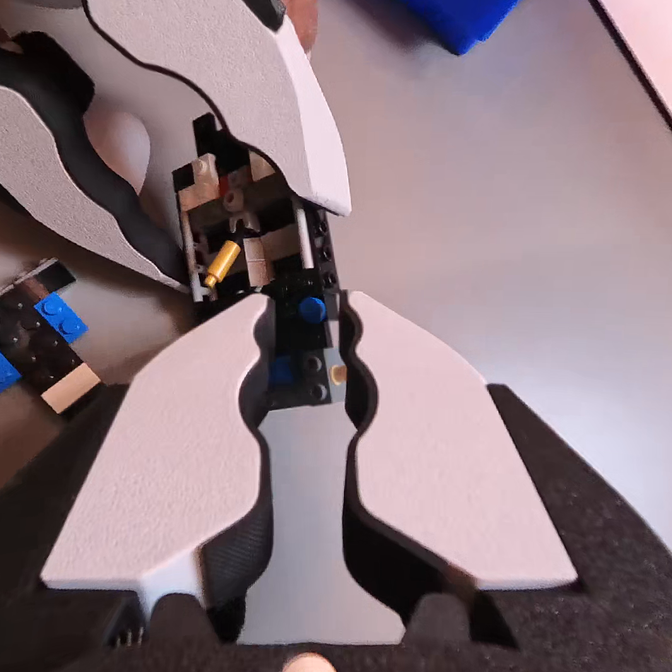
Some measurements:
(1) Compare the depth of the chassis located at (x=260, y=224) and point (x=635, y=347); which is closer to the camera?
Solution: The chassis located at (x=260, y=224).
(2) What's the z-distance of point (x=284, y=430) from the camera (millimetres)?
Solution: 182 mm.
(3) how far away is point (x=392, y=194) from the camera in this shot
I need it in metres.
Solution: 0.225 m.
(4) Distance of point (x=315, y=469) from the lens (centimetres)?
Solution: 18.1 cm.
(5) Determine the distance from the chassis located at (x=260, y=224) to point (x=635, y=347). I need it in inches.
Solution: 7.2 in.
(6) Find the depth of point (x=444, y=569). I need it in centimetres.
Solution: 6.5 cm.
